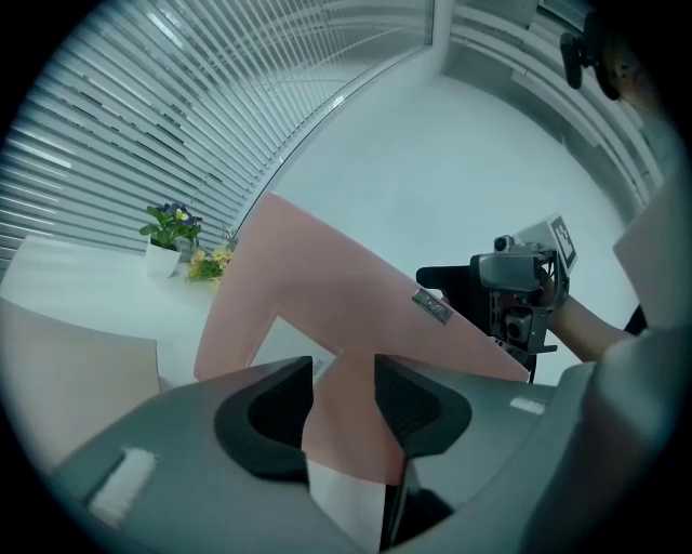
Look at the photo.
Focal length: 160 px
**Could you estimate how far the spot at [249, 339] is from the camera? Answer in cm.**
The camera is 11 centimeters from the spot at [249, 339].

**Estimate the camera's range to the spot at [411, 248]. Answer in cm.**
Depth: 61 centimeters.

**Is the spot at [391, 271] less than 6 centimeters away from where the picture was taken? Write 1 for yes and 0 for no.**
0

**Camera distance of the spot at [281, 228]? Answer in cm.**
12 centimeters, roughly.

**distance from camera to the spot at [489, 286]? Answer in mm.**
Looks like 94 millimeters.

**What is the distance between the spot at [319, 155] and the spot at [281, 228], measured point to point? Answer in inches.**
About 22 inches apart.

